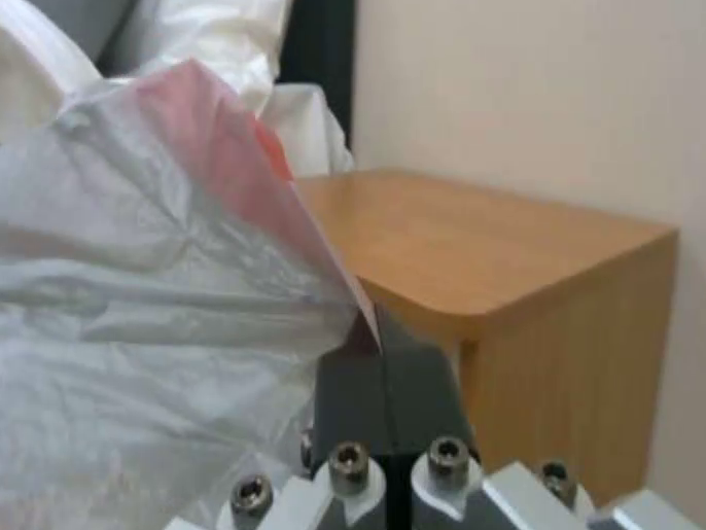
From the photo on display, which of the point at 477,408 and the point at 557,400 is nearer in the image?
the point at 477,408

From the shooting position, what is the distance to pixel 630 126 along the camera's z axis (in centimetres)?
51.9

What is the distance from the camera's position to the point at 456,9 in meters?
0.670

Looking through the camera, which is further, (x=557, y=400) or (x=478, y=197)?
(x=478, y=197)

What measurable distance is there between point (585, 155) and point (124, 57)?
0.629 m

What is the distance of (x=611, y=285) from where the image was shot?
1.343ft

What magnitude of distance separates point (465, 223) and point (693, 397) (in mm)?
268

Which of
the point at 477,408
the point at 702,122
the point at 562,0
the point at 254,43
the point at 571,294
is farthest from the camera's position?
the point at 254,43

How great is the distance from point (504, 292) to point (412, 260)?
0.078 m

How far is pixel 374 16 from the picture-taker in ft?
2.587

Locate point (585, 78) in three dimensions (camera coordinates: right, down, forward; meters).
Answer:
(0.250, -0.151, 0.550)

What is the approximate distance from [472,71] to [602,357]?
0.351 meters

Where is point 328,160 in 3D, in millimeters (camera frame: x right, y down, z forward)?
(-38, -121, 775)

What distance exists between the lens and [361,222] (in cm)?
47.2

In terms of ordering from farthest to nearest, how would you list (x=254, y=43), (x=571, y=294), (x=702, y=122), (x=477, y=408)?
(x=254, y=43) → (x=702, y=122) → (x=571, y=294) → (x=477, y=408)

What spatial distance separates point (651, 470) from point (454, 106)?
0.410 m

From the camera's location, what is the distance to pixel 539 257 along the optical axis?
0.396 m

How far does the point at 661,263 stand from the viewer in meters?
0.476

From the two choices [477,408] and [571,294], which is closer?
[477,408]

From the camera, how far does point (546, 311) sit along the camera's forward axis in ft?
1.128

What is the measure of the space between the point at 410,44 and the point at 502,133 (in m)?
0.187

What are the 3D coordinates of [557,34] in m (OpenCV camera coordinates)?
(0.227, -0.192, 0.567)

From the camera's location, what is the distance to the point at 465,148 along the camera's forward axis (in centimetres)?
69.1
